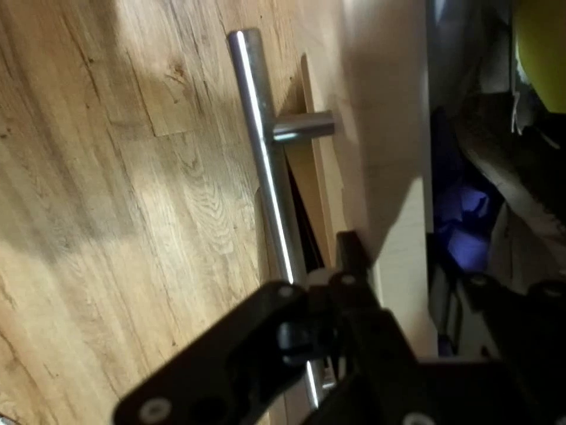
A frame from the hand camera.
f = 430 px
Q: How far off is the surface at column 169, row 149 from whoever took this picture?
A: about 93 cm
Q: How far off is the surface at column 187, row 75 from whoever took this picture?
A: about 88 cm
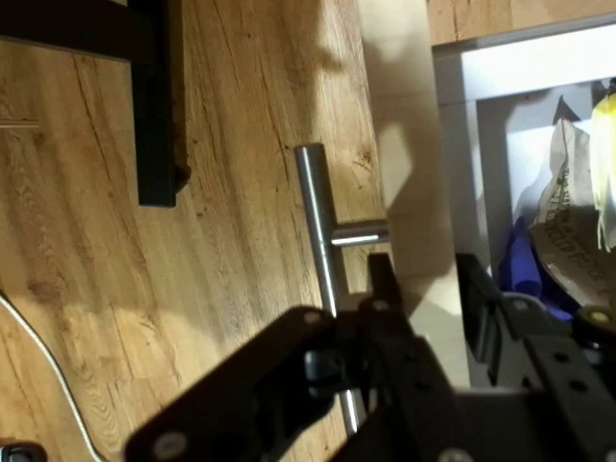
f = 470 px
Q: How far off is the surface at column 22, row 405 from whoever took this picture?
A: about 119 cm
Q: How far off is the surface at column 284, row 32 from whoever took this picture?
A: about 90 cm
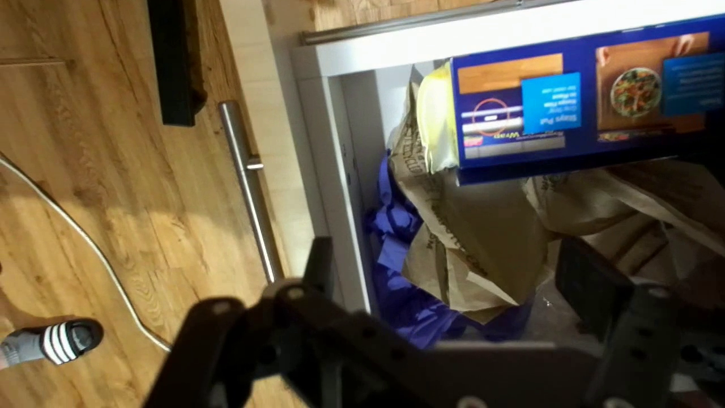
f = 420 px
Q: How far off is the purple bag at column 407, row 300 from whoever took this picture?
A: about 31 cm
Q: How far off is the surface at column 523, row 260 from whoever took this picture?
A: about 26 cm
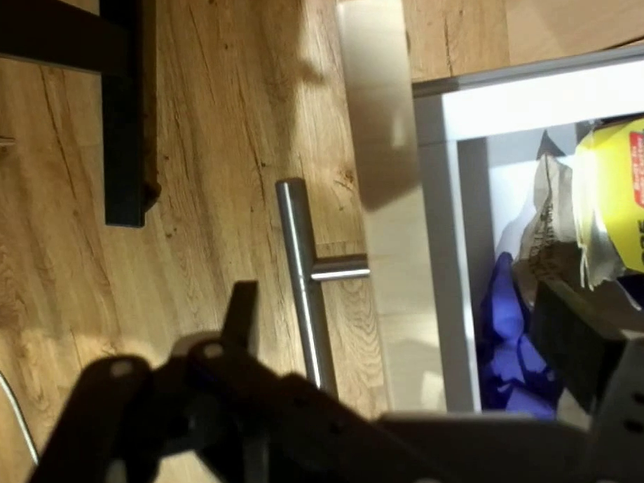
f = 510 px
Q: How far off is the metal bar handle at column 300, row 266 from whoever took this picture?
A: about 21 cm
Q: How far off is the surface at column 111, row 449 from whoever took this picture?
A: about 8 cm
